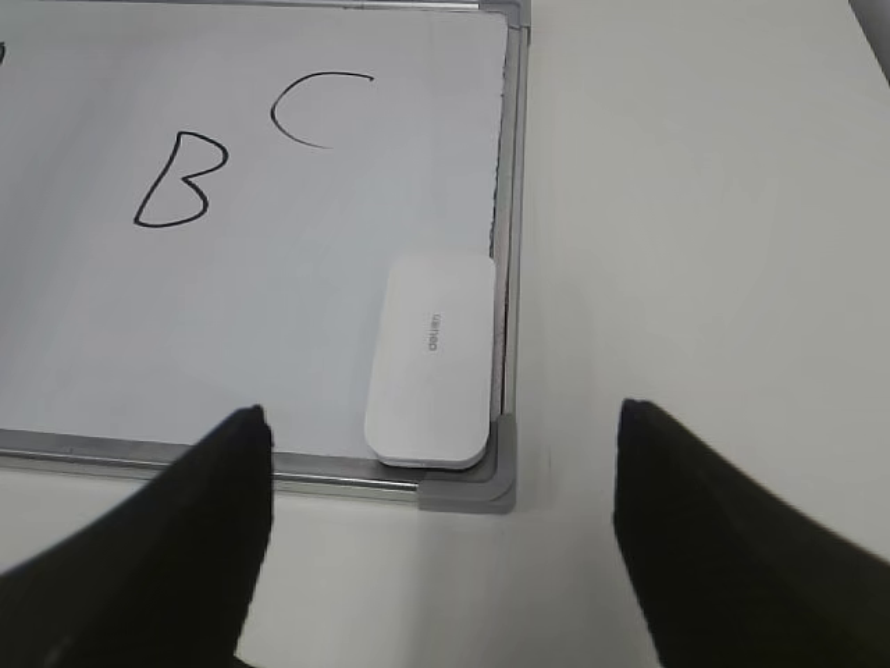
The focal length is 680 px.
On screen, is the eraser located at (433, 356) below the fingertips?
Nope.

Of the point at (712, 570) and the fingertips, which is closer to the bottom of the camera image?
The point at (712, 570).

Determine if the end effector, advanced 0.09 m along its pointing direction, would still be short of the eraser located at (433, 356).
Yep.

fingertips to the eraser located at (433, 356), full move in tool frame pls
Left 0.001 m, down 0.099 m, forward 0.217 m.

